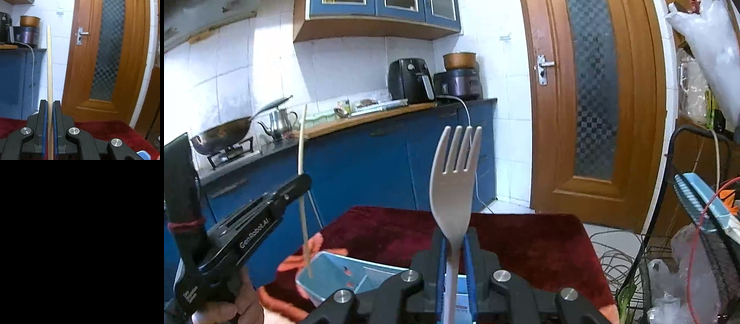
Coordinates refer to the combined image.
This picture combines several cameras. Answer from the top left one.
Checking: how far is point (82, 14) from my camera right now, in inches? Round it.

approximately 49 in

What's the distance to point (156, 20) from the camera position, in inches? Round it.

approximately 48 in

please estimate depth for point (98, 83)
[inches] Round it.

approximately 56 in

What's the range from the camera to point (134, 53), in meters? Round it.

approximately 1.35 m

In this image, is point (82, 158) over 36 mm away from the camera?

yes

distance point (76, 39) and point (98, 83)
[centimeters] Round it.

approximately 51 cm

